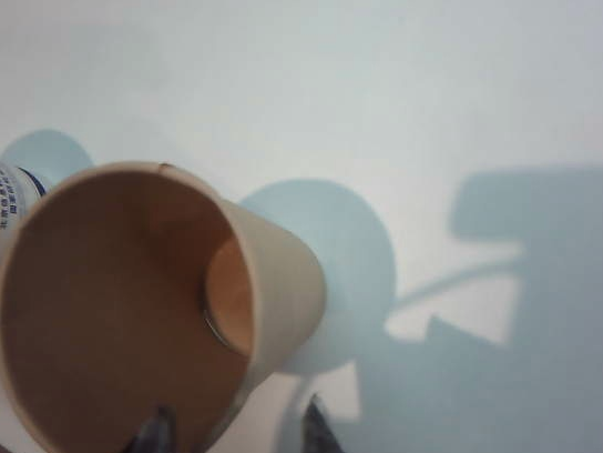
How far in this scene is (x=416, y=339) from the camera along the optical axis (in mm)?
189

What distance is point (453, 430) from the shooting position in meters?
0.183

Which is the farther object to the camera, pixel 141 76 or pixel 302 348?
pixel 141 76

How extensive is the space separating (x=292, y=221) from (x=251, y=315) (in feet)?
0.140

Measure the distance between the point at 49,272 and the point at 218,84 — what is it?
0.115 metres

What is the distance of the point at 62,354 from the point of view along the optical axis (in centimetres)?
14.2

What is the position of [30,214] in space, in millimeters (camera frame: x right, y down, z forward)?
(-72, -3, 132)

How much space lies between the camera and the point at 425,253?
0.190 m

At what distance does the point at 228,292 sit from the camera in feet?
0.692

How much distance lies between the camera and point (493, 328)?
0.595 feet

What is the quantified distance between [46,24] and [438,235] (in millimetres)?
222

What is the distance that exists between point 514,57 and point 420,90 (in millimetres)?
34

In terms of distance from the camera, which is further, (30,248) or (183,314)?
(183,314)

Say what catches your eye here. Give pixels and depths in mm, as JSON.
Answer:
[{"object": "brown cup", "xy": [129, 324], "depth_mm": 167}]

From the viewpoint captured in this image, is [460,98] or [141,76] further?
[141,76]

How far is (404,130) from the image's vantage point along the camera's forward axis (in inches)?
7.69

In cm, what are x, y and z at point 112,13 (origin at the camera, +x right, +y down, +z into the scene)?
(-9.3, -10.4, 24.3)

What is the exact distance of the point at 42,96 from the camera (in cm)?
25.3
